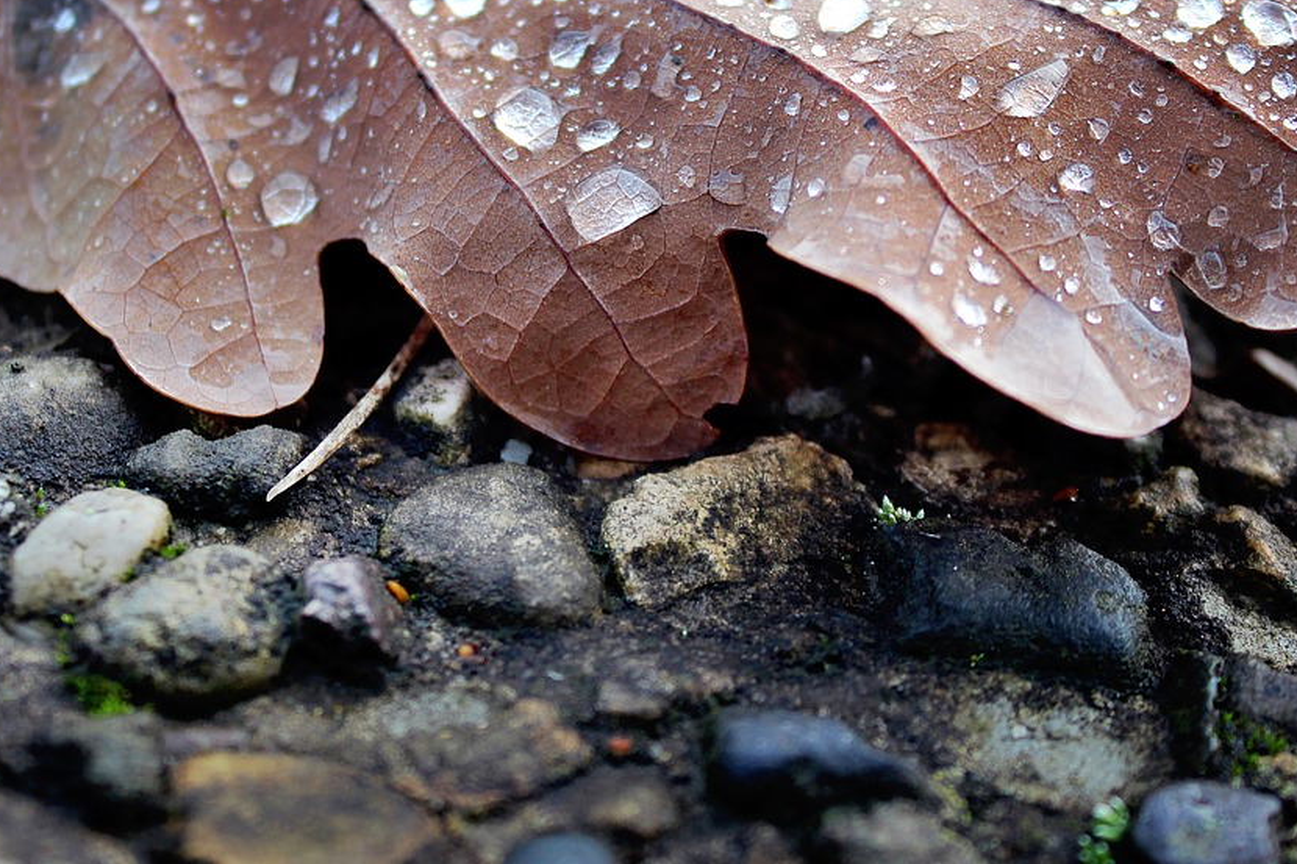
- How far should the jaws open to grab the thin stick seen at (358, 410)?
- about 0.1 cm
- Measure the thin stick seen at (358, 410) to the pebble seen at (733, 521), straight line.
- about 2.2 cm
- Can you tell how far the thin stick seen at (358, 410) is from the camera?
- about 9.9 cm
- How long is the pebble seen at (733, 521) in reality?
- about 1.4 cm
